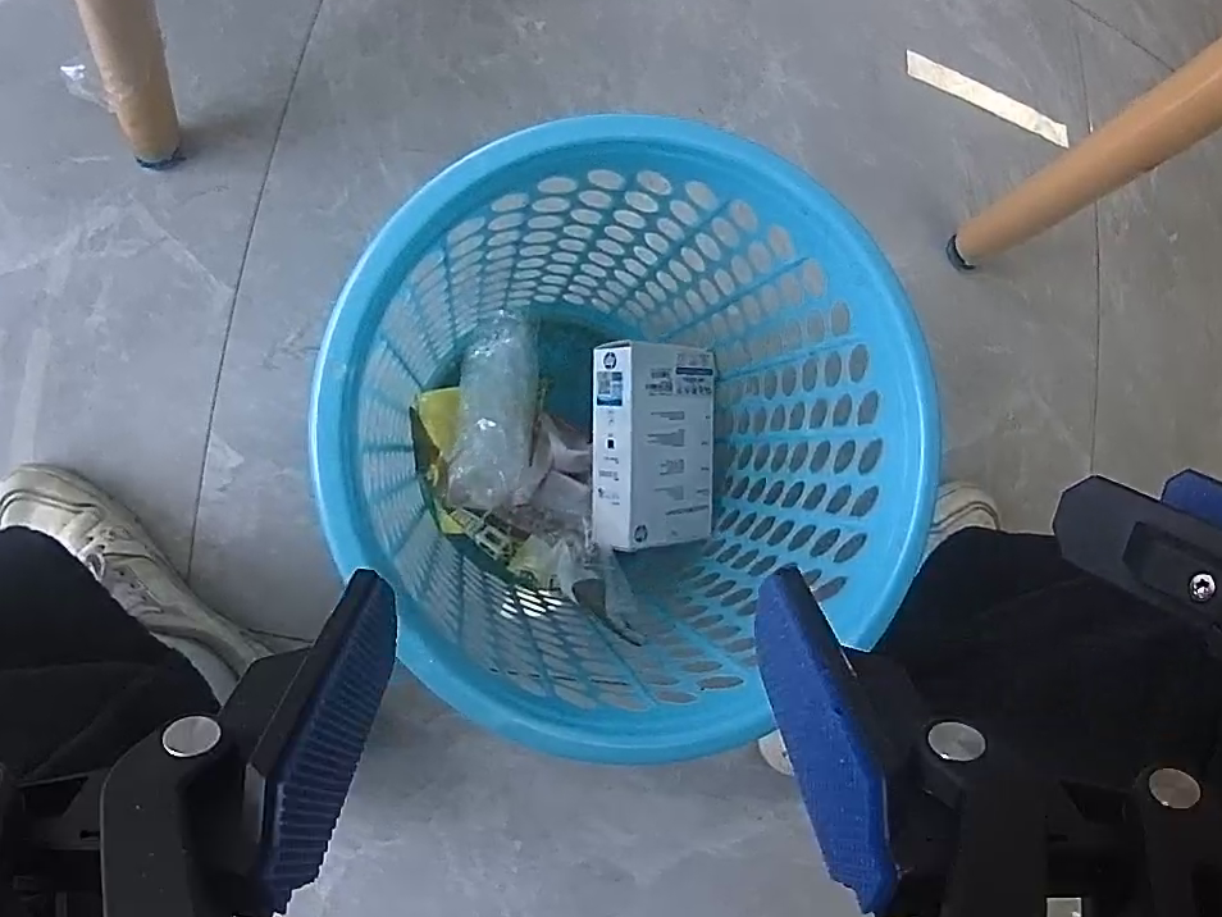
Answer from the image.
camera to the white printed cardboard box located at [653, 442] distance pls The distance between the lens and the white printed cardboard box located at [653, 442] is 38.8 centimeters.
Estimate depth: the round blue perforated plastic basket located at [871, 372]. From the lens, the round blue perforated plastic basket located at [871, 372] is about 31.5 centimeters away.
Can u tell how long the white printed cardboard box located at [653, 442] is The span of the white printed cardboard box located at [653, 442] along its longest direction is 10.3 centimeters.
